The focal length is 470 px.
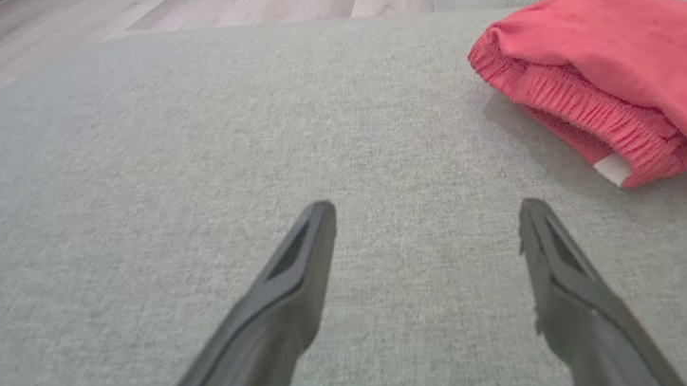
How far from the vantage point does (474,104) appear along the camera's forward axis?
0.239 meters

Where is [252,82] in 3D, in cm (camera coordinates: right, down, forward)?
(-5.5, -6.8, 29.9)

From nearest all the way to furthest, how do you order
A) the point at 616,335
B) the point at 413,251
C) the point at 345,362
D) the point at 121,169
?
the point at 616,335 < the point at 345,362 < the point at 413,251 < the point at 121,169

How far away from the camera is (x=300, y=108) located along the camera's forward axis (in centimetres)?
26.3

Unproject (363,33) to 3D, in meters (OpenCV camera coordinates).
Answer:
(0.016, -0.120, 0.349)

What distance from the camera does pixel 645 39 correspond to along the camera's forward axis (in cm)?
17.9

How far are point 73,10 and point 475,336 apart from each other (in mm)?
2107

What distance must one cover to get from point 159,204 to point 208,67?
14.8 cm

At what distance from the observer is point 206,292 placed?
0.580 ft

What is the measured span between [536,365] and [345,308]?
6.4cm

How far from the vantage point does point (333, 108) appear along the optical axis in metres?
0.257

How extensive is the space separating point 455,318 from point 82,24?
188.4 cm

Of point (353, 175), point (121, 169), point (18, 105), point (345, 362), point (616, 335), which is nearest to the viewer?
point (616, 335)

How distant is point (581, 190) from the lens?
0.586ft

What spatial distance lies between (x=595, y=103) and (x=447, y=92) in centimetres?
9.7

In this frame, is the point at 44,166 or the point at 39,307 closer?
the point at 39,307

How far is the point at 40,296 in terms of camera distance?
7.49 inches

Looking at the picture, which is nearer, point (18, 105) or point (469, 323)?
point (469, 323)

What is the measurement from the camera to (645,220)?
0.162 meters

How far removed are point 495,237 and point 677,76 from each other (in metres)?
0.104

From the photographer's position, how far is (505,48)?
0.193 meters

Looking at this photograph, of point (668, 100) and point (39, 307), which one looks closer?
point (668, 100)

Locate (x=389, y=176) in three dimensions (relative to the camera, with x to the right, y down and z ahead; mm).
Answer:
(21, -7, 205)
